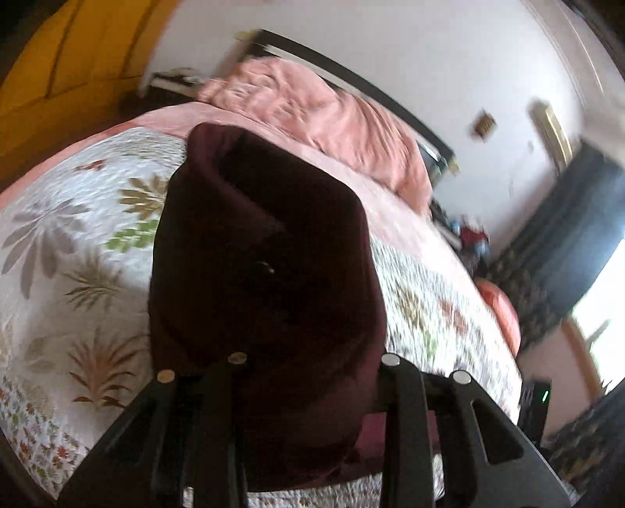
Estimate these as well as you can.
(1) Work out whether the spot at pixel (x=515, y=289) or the spot at pixel (x=393, y=199) is the more distant one.
A) the spot at pixel (x=515, y=289) B) the spot at pixel (x=393, y=199)
Solution: A
(2) Work out which of the spot at pixel (x=442, y=196) and the spot at pixel (x=487, y=327) is closer to the camera.
A) the spot at pixel (x=487, y=327) B) the spot at pixel (x=442, y=196)
Solution: A
(3) Of the spot at pixel (x=346, y=370) and the spot at pixel (x=468, y=150), which has the smaller depth?
A) the spot at pixel (x=468, y=150) B) the spot at pixel (x=346, y=370)
Solution: B
(4) Find the distance between the spot at pixel (x=393, y=199) and the spot at pixel (x=413, y=167).
A) 0.70 metres B) 0.33 metres
Solution: B
(5) Is the camera more than 3.4 metres away from the spot at pixel (x=413, y=167)?
A) No B) Yes
Solution: A
(6) Estimate the real-world distance between the spot at pixel (x=515, y=289) and the spot at pixel (x=468, y=150).
A) 2.56 metres B) 1.66 metres
Solution: B
